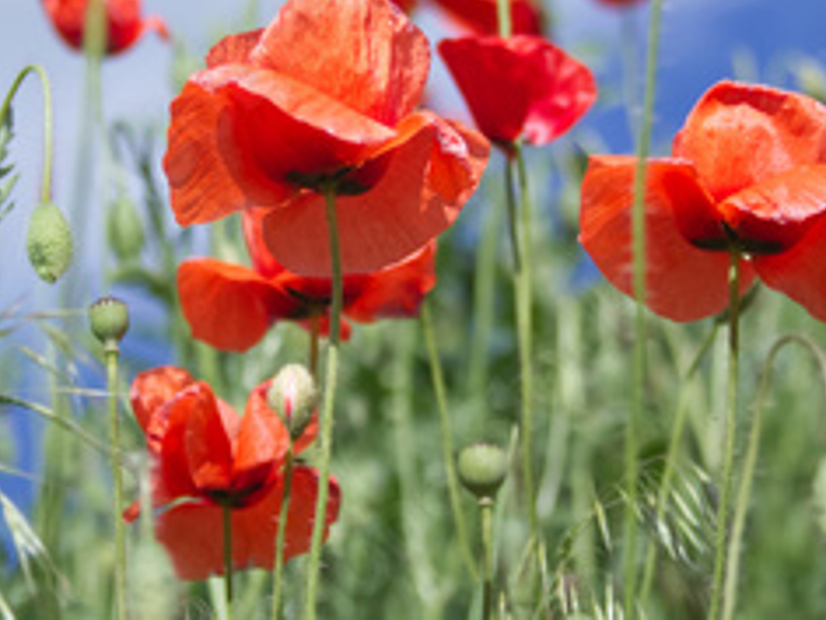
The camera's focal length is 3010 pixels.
What's the camera's distance to the red petal near column 663, row 243 (cm)? Answer: Looks like 66.2 centimeters.
